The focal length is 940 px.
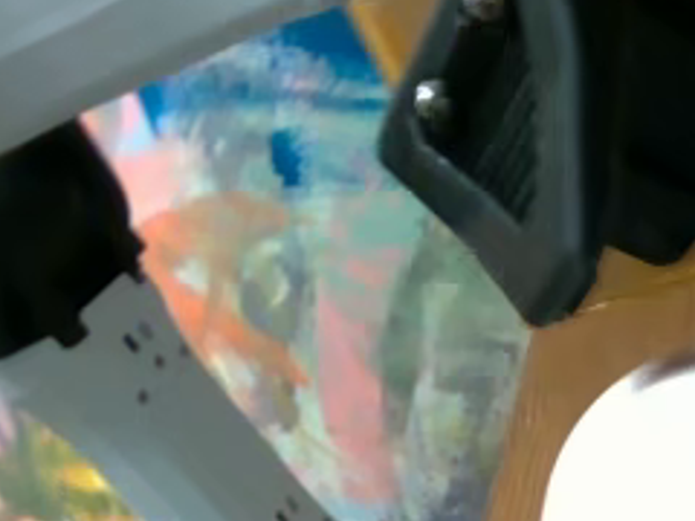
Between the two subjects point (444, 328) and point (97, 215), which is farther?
point (444, 328)

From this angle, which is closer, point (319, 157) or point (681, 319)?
point (681, 319)

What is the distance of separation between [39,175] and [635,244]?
0.851ft

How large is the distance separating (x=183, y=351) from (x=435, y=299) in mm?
662

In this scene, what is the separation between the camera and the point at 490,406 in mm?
1109

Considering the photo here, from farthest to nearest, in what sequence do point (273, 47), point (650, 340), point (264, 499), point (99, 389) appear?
point (273, 47) > point (650, 340) > point (264, 499) > point (99, 389)

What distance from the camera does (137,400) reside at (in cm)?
40.7

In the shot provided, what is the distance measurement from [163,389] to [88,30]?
0.165 m

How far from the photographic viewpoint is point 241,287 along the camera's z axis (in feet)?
3.744

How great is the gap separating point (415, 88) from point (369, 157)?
0.852m

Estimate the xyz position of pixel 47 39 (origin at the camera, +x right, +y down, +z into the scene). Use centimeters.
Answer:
(-8.8, -6.6, 31.5)

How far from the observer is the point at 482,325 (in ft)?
3.513

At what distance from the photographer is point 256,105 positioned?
1035 millimetres

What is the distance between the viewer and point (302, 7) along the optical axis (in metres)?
0.279

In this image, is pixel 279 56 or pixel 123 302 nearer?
pixel 123 302

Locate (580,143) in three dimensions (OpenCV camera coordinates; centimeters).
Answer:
(3.1, -1.6, 12.4)

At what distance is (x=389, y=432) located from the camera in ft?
3.838

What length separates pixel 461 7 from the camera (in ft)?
0.530

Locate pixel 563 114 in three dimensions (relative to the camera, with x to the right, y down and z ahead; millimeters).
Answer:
(30, -20, 128)

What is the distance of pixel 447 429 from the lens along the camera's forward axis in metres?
1.142

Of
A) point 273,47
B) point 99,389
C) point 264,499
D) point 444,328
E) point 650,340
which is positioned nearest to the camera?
point 99,389

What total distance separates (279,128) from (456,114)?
882mm

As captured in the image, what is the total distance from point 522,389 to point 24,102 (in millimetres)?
658
